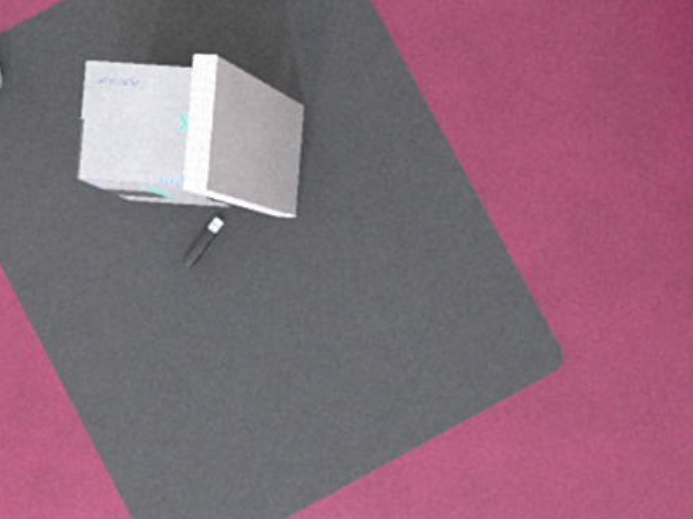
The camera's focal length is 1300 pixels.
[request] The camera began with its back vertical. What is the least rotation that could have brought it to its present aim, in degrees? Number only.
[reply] 86
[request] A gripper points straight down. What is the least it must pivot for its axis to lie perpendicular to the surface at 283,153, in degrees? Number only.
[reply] 77
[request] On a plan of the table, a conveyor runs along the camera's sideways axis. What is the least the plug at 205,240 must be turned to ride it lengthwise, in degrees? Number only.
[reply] 54
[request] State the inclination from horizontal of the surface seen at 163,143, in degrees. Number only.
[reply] 0
